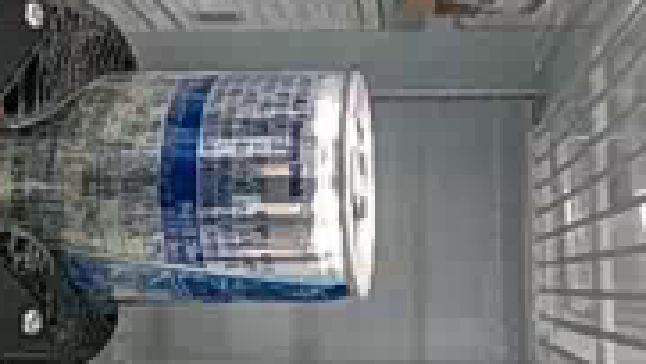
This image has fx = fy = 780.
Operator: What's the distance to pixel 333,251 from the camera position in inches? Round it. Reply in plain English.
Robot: Estimated at 7 inches.
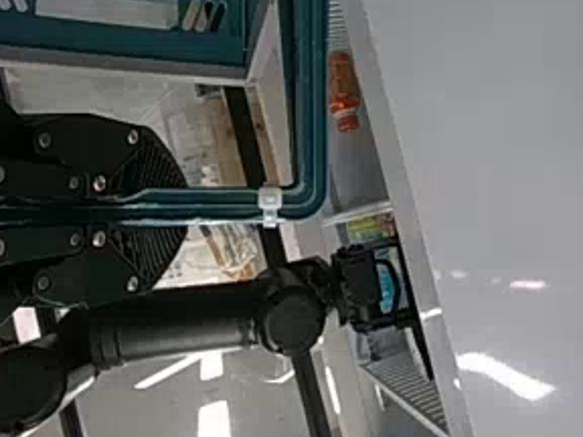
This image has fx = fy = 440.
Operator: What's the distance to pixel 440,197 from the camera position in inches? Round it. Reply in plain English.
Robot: Estimated at 14 inches.
